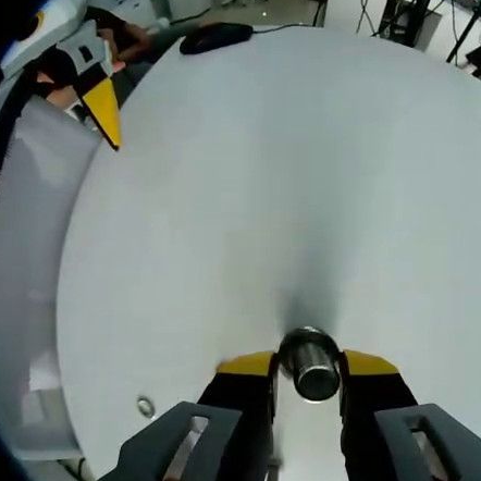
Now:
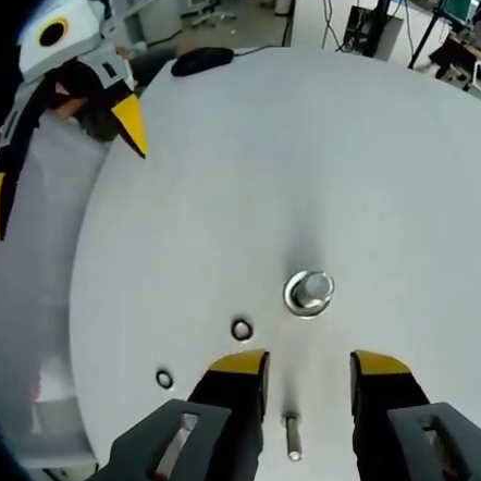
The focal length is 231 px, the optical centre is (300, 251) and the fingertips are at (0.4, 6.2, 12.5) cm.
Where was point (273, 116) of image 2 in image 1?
[291, 106]
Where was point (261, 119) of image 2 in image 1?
[276, 107]
